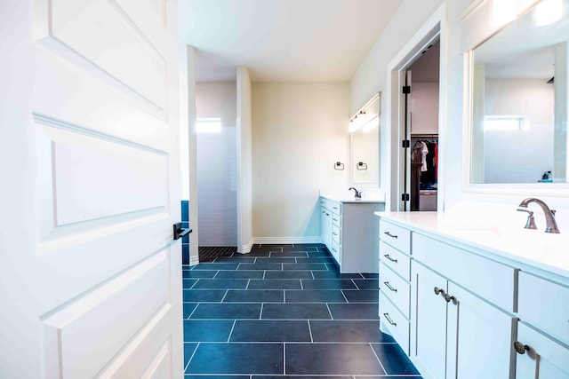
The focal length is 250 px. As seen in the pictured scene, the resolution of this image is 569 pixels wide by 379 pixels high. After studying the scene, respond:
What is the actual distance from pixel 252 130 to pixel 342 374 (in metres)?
3.65

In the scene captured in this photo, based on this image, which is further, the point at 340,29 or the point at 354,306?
the point at 340,29

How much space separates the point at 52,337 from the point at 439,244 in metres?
1.31

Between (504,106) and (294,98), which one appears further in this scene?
(294,98)

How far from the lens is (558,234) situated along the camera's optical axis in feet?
3.14

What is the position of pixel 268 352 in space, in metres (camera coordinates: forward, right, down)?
(1.61, -0.10, 1.05)

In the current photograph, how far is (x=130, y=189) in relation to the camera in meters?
0.70

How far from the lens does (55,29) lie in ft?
1.51

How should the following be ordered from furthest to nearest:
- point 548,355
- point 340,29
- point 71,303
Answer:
point 340,29 → point 548,355 → point 71,303

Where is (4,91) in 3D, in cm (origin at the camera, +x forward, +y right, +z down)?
(38, -42, -15)

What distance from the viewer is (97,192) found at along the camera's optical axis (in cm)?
57

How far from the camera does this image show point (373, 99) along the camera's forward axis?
3.08 metres

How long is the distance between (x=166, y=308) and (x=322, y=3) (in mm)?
2753

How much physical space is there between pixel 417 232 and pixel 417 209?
2.48 m

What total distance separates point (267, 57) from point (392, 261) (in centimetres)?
306

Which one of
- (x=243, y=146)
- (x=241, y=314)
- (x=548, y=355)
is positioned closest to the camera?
(x=548, y=355)

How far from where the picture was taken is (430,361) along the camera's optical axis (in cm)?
119

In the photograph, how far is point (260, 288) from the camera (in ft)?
8.35

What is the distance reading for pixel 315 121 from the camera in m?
4.31

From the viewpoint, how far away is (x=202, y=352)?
1.62m

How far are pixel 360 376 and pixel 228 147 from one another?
3.61 meters

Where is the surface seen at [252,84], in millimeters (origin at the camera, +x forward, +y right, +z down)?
(4297, -542, -1802)

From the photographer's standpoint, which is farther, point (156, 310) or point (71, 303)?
point (156, 310)
